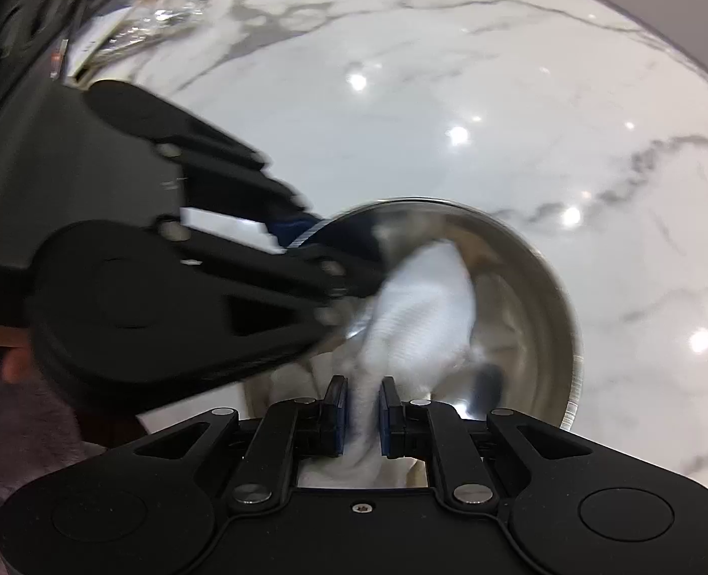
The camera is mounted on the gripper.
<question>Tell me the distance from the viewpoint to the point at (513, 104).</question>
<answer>Approx. 26.0 cm.</answer>
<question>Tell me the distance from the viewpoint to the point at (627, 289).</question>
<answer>Approx. 20.6 cm.</answer>
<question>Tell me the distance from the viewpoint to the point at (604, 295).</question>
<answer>Approx. 20.8 cm.</answer>
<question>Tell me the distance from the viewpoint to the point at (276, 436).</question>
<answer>Approx. 7.7 cm.</answer>
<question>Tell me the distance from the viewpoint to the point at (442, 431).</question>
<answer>Approx. 8.1 cm.</answer>
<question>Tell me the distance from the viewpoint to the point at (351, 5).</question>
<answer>Approx. 33.3 cm.</answer>
